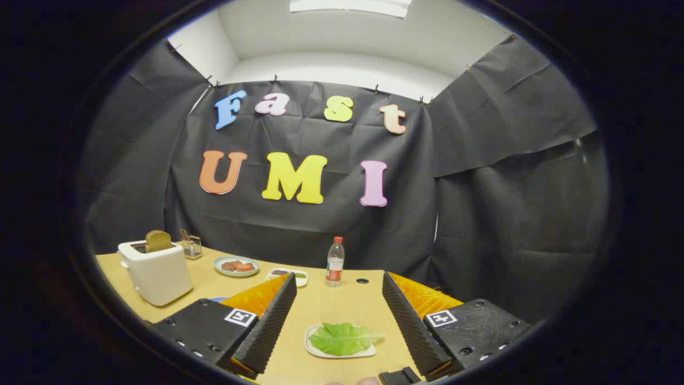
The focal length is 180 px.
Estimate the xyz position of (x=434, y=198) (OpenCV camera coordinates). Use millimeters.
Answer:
(594, 43, 1040)

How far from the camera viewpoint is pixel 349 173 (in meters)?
1.06

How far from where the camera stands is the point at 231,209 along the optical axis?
91.7 centimetres

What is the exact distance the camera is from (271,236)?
3.079 ft

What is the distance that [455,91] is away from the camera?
0.81m

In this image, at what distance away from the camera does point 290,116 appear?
1.05 metres

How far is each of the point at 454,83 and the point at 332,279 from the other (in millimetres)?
1482

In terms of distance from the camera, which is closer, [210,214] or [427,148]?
[210,214]

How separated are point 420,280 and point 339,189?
0.86 metres

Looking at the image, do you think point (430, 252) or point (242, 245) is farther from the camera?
point (430, 252)

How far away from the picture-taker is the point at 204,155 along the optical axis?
894 mm

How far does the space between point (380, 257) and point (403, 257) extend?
14.9 centimetres

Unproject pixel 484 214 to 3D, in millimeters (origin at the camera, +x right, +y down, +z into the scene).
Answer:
(674, 114, 638)

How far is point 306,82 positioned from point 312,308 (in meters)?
1.52

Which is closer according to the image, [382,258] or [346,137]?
[382,258]

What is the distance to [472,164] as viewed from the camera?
748mm

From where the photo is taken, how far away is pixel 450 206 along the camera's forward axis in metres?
0.91
